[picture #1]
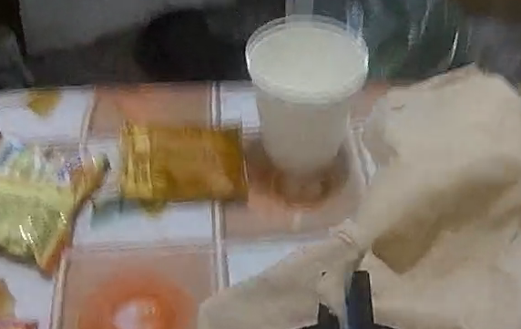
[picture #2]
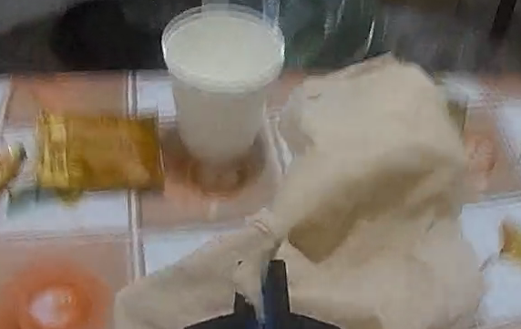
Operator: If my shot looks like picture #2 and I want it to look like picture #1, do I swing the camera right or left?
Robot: left
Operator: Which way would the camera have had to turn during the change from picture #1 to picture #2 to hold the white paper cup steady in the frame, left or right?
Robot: left
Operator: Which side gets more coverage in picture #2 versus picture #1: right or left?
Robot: right
